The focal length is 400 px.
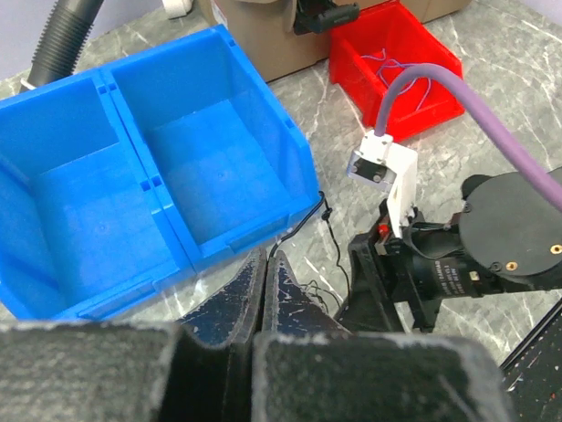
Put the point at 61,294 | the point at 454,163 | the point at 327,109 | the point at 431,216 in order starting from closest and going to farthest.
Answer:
the point at 61,294, the point at 431,216, the point at 454,163, the point at 327,109

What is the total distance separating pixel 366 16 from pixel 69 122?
40.3 centimetres

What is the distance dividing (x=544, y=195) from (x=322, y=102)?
1.359 ft

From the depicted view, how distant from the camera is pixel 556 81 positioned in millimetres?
583

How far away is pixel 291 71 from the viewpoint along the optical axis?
572 millimetres

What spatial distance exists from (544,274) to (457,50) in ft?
1.716

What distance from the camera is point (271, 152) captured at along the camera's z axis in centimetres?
48.1

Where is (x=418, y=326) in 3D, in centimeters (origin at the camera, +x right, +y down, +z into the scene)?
(10.8, 9.1, 30.8)

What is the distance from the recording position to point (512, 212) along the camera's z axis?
206 mm

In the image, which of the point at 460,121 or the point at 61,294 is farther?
the point at 460,121

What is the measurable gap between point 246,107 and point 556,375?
45.0 centimetres

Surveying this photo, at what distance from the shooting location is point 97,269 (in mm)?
441

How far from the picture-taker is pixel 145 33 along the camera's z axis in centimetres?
62.4

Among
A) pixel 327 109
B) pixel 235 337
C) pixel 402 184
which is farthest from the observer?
pixel 327 109

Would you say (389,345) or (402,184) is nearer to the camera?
(389,345)

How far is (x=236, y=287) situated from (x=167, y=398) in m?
0.068

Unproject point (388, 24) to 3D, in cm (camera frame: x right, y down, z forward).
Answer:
(15.5, -26.9, 56.3)

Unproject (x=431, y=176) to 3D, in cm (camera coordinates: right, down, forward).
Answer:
(19.3, -4.4, 50.3)

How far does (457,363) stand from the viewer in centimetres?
3.2

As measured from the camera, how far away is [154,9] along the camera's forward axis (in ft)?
2.131

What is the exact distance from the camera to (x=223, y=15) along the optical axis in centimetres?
50.3

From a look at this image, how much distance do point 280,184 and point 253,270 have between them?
1.244 feet
